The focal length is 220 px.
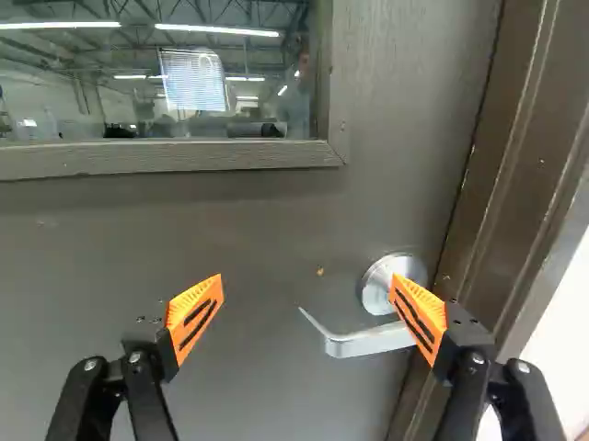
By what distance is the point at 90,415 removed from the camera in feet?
0.28

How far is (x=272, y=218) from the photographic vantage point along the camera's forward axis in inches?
8.26

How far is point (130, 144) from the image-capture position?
6.29 inches

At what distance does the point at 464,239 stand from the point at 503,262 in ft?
0.14

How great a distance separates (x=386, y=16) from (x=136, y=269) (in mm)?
300

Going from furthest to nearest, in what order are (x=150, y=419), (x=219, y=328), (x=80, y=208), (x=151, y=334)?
(x=219, y=328) → (x=80, y=208) → (x=151, y=334) → (x=150, y=419)

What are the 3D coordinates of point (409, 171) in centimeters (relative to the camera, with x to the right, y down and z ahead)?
(10.8, -6.0, 22.3)

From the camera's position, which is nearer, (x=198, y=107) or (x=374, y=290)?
(x=198, y=107)

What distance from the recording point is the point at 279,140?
187 mm

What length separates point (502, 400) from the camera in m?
0.10

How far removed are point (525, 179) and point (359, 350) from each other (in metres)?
0.21

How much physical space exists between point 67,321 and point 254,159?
0.767ft

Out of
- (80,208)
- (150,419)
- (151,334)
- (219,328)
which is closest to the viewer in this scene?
(150,419)

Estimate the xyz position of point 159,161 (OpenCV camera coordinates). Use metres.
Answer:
(-0.108, -0.052, 0.166)

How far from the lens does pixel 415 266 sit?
0.862 ft

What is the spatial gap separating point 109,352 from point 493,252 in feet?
1.34

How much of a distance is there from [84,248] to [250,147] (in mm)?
164

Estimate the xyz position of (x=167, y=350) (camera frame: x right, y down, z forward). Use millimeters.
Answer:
(-71, 64, 115)

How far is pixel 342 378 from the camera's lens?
33.0 centimetres

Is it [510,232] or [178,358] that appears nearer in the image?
[178,358]

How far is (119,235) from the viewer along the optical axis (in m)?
0.18

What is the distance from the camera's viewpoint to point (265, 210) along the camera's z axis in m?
0.20

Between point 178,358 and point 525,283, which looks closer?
point 178,358
